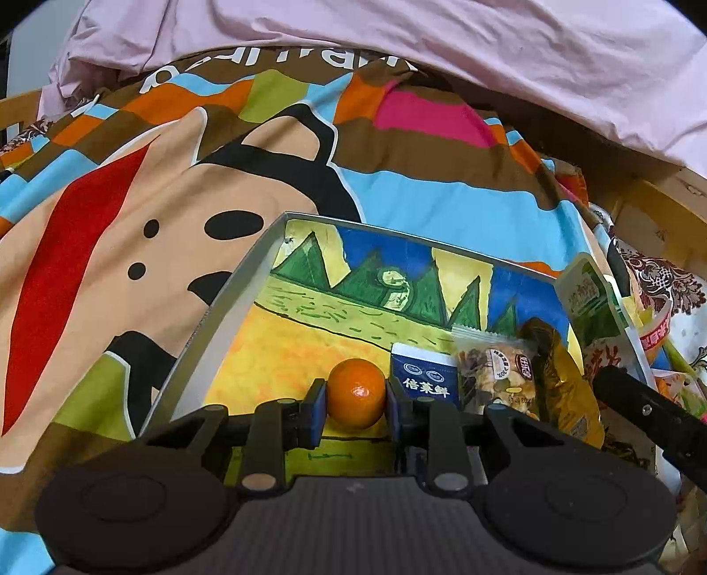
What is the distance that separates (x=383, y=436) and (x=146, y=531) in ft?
0.462

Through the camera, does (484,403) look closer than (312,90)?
Yes

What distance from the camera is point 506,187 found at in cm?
31.3

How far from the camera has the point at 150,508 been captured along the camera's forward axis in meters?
0.044

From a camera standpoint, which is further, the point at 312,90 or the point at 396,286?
the point at 312,90

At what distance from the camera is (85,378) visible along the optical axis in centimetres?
12.9

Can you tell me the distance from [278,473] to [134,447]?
0.124 ft

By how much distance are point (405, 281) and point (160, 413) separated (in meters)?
0.189

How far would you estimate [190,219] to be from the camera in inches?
9.01

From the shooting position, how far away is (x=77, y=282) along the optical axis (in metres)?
0.164

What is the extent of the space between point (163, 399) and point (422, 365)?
15.2 centimetres

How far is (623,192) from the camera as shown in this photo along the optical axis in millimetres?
432

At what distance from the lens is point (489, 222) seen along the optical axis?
0.297m

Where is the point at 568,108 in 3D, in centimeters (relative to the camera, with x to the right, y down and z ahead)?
(31.2, -29.5, 34.3)

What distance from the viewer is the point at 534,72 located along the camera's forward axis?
0.331 m

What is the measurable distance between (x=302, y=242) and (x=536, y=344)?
18.7 cm

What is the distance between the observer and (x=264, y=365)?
187mm

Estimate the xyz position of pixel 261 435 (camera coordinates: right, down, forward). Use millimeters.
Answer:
(-25, 34, 79)

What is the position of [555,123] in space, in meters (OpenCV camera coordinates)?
(0.464, -0.430, 0.572)

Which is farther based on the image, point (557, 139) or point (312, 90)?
point (557, 139)

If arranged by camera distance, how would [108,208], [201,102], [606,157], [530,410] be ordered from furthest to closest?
[606,157], [201,102], [108,208], [530,410]

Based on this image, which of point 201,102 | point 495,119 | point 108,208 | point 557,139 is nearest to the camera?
point 108,208

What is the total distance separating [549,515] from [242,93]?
38.4cm
